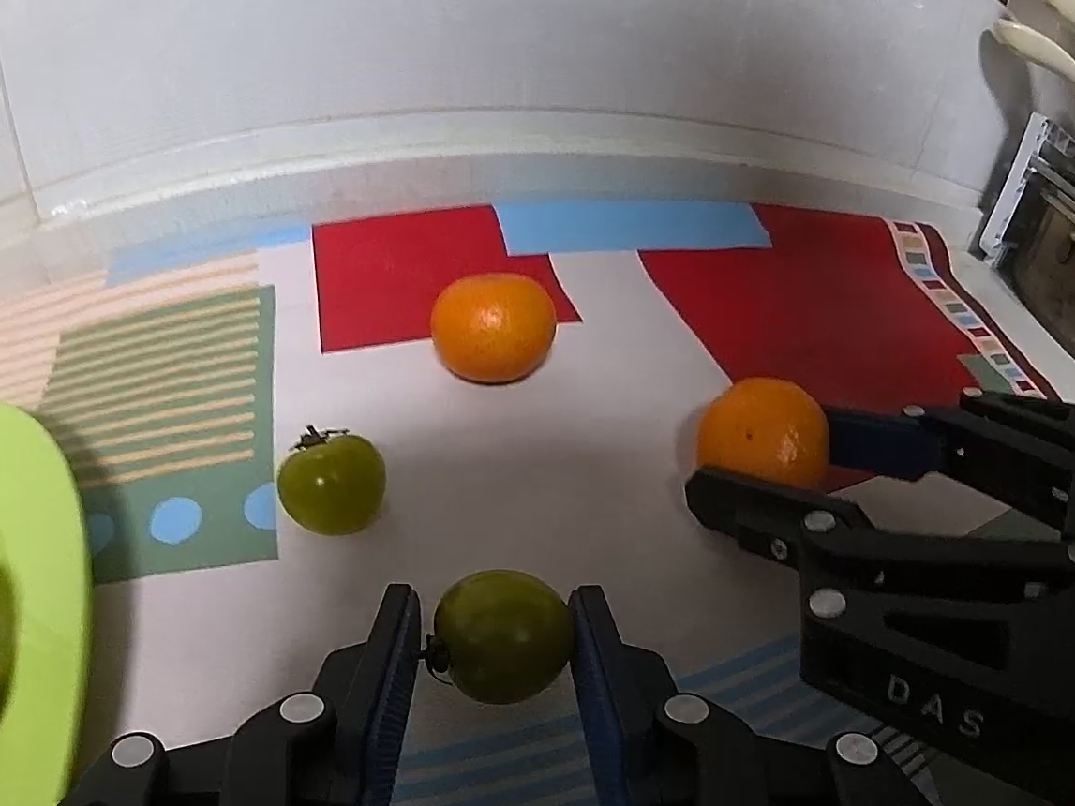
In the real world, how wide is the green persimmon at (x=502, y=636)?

28mm

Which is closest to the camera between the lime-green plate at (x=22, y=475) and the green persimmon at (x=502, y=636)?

the green persimmon

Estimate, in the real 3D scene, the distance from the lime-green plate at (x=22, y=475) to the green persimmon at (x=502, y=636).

159mm

